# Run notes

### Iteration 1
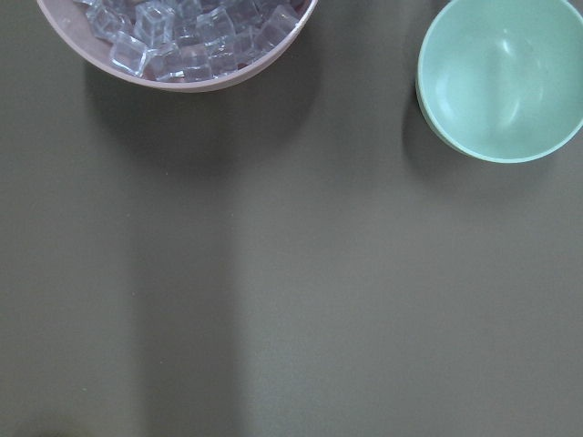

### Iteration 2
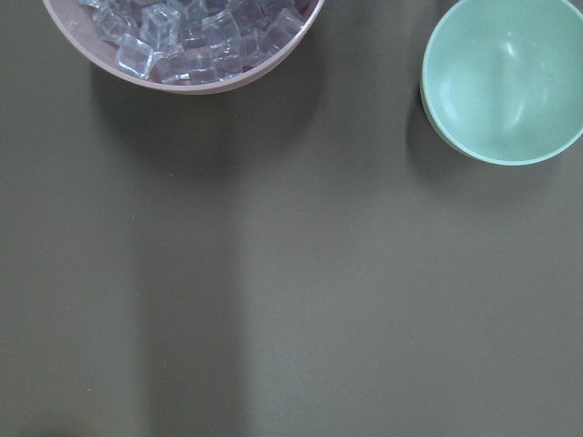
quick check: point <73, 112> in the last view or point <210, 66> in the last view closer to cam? point <210, 66> in the last view
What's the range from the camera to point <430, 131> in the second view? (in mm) 364
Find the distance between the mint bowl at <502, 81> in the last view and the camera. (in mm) 354
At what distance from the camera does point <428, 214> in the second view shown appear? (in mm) 366
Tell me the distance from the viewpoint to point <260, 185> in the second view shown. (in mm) 365
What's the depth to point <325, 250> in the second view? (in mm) 367
